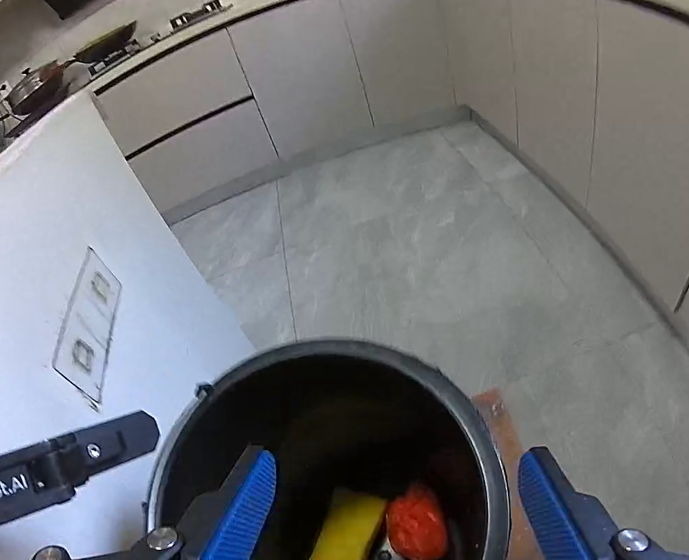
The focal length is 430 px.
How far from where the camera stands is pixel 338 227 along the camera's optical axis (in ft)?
5.04

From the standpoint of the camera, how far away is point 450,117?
6.072 ft

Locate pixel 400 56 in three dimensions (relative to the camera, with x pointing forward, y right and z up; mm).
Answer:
(1601, 206, 954)

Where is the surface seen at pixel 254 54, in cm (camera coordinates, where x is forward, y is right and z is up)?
(149.0, -37.4, 90.1)

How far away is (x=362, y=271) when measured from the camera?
1.35 meters

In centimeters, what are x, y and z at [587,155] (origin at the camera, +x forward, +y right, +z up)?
(101.3, 66.4, 37.4)

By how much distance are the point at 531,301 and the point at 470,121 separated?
44.05 inches

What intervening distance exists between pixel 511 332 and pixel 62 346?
3.272 ft

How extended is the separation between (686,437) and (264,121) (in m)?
1.84

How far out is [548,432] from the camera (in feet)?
2.71

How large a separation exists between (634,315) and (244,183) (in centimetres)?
165.0

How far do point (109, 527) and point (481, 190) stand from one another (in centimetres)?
147.6

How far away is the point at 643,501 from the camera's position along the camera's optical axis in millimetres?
636

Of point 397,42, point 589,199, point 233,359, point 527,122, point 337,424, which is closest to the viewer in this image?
point 337,424

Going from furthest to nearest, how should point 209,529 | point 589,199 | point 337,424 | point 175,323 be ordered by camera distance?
point 589,199
point 175,323
point 337,424
point 209,529

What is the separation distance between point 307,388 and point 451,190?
1330mm

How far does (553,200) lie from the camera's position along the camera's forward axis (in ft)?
4.37

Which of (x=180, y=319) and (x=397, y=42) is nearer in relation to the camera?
(x=180, y=319)

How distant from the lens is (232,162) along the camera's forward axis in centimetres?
180.3

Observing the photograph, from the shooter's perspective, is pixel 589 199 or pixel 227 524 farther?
pixel 589 199

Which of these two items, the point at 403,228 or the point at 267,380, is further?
the point at 403,228

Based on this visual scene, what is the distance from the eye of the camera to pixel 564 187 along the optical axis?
1.22 m

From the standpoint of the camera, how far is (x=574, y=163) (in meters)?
1.10
